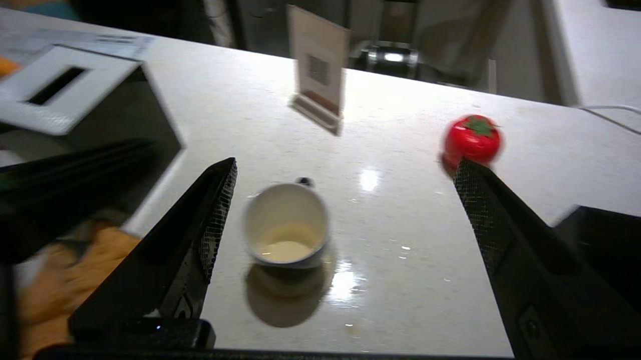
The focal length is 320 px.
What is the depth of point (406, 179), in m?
0.46
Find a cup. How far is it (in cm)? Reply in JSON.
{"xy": [286, 221], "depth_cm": 37.9}
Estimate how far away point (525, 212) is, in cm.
9.2
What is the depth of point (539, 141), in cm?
49.4
